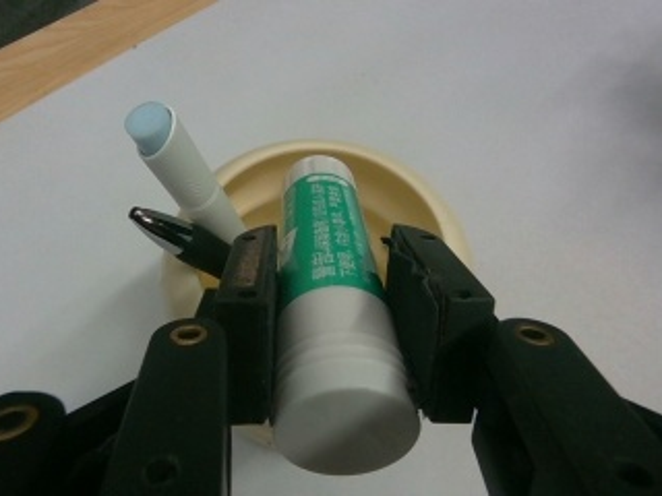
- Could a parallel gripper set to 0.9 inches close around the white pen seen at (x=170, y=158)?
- yes
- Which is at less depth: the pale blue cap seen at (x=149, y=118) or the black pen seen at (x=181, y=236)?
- the pale blue cap
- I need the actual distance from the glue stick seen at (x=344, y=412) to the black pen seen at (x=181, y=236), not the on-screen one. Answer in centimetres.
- approx. 6.8 centimetres
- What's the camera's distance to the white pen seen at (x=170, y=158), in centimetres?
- approx. 10.5 centimetres
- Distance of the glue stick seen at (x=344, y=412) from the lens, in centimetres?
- approx. 7.4 centimetres
